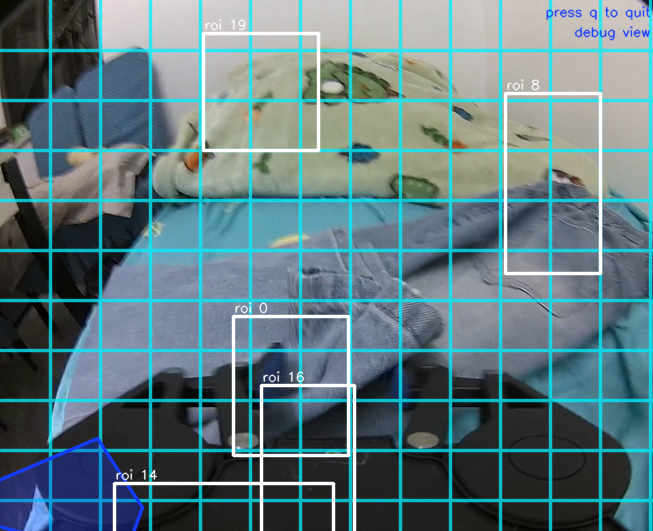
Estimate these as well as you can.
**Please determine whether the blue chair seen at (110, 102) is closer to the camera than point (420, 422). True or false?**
False

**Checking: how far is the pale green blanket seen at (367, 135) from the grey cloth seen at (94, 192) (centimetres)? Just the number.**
67.2

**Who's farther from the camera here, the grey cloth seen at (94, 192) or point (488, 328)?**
grey cloth seen at (94, 192)

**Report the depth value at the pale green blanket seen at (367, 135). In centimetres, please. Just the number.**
44.4

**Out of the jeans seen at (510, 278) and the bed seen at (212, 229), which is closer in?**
jeans

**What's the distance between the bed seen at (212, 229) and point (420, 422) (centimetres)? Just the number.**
42.6

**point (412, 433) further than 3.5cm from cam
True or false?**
True

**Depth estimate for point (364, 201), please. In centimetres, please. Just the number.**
42.0

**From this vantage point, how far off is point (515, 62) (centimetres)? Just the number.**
66.8

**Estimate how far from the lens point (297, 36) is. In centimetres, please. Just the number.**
75.8

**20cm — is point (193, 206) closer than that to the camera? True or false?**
False

